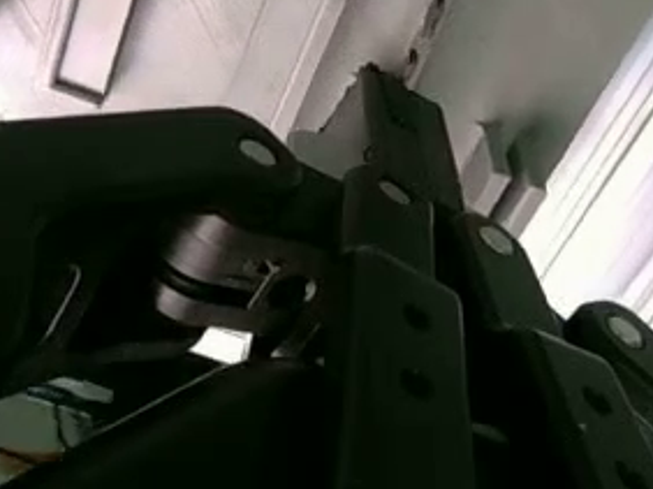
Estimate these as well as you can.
### Give the depth of the point at x=295, y=332 relative to the camera. Report lengths in centimetres.
11.4

### Say which is nearer to the lens: the point at x=302, y=123 or the point at x=332, y=385.
point at x=332, y=385

### Report the depth value at the point at x=626, y=249. Report lengths in centimetres.
27.1

### How far back from the lens is the point at x=397, y=114 in centimetres?
15.4

